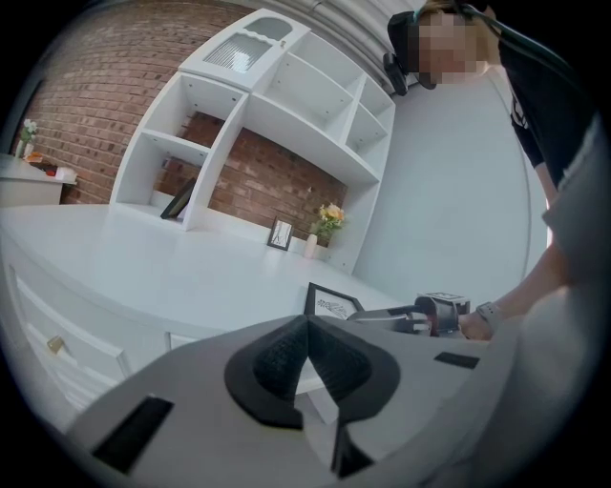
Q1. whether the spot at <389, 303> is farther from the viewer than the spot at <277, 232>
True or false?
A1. false

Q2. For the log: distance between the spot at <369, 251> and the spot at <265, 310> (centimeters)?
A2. 92.9 cm

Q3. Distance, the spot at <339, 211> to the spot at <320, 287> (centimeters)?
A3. 43.6 cm

